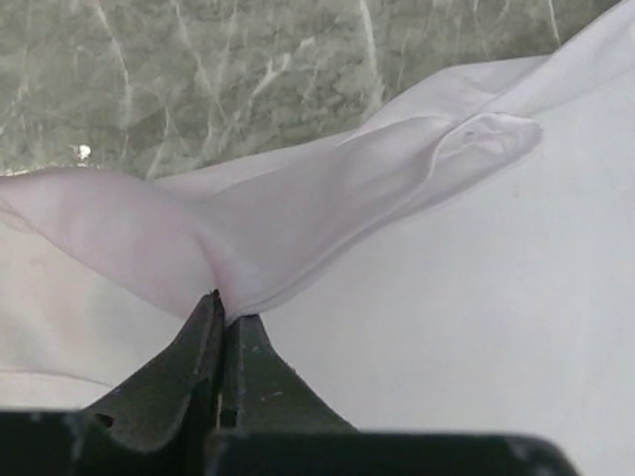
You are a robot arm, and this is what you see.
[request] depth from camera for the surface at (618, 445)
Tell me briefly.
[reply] In camera coordinates, the surface at (618, 445) has a depth of 36.8 cm.
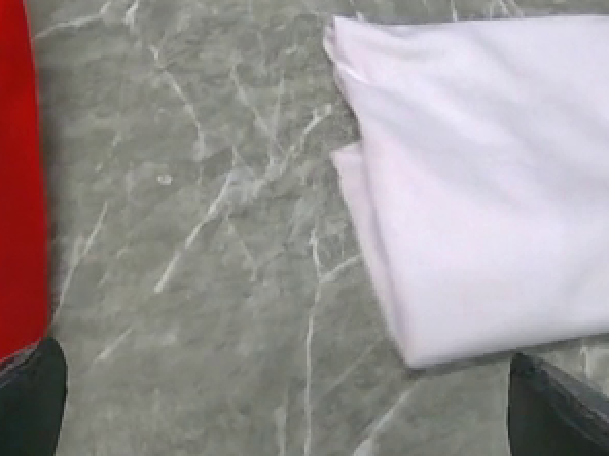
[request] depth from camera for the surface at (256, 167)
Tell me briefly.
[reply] In camera coordinates, the surface at (256, 167) has a depth of 44.7 cm.
